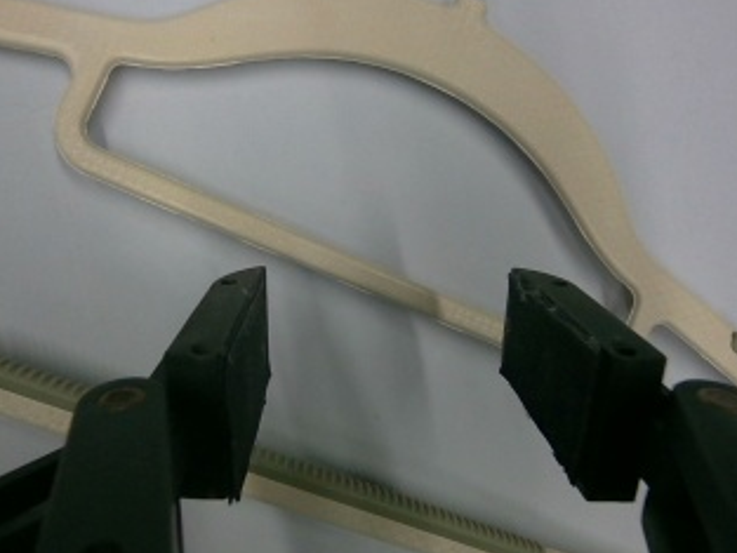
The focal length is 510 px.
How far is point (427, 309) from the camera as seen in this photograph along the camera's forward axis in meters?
0.132

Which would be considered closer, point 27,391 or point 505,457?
point 27,391

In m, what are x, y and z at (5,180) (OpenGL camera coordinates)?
(-0.084, 0.022, -0.114)

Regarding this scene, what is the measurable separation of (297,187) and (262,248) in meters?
0.017

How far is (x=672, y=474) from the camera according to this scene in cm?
6.5

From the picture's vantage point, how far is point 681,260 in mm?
145

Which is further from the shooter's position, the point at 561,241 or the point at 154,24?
the point at 561,241

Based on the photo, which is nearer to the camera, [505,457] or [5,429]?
[5,429]

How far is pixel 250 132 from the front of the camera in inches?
4.82

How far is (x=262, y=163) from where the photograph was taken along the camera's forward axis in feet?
0.405

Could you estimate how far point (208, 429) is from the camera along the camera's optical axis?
6.9cm

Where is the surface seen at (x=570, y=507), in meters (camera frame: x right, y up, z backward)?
(0.056, -0.064, -0.144)

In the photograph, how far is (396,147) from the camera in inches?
5.08

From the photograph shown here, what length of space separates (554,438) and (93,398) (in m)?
0.069

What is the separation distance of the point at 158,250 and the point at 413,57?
0.077 m

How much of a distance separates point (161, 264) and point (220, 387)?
6.4 cm

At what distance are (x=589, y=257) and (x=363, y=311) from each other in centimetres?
6.3

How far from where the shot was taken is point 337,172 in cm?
12.7

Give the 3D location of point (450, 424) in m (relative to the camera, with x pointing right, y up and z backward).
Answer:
(0.022, -0.039, -0.136)

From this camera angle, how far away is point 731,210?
0.482 feet

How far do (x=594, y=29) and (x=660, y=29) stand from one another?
1.9cm
